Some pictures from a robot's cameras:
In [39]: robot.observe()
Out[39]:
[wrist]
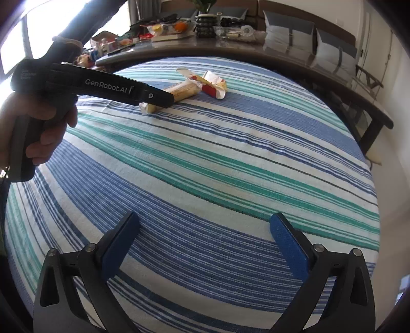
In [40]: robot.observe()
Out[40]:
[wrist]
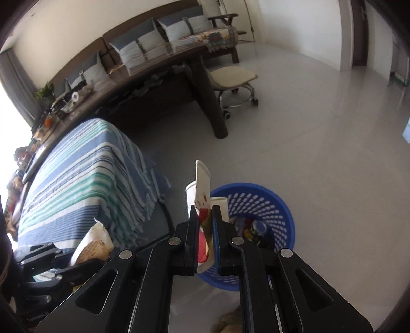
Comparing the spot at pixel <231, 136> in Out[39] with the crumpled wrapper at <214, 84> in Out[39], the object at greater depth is the crumpled wrapper at <214, 84> in Out[39].
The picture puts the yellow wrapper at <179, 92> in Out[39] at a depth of 202 millimetres.
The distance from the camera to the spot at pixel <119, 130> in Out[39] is 177 millimetres.
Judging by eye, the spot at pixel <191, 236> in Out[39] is 105 millimetres from the camera.
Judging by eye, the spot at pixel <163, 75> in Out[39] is 289 millimetres from the camera.
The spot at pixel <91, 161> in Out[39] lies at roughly 148 millimetres from the camera.
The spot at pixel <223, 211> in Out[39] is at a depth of 117 millimetres.
